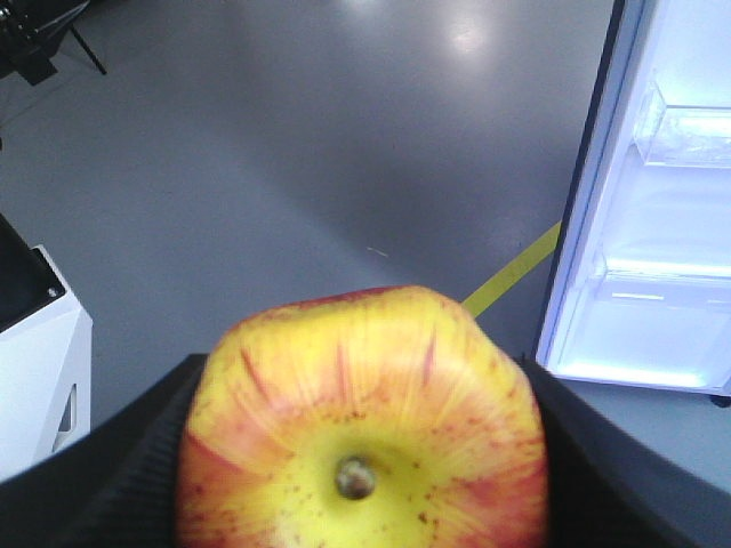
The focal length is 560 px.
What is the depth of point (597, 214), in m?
0.809
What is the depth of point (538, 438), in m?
0.090
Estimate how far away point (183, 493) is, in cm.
8.6
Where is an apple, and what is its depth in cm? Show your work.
Location: (359, 419)
Endpoints: (189, 417), (539, 417)
Apparent size = 539 - 189 = 350 px
Real size ≈ 5.6 cm
Distance from the camera = focal length * real size / apparent size = 560 * 5.6 / 350 = 9.0 cm
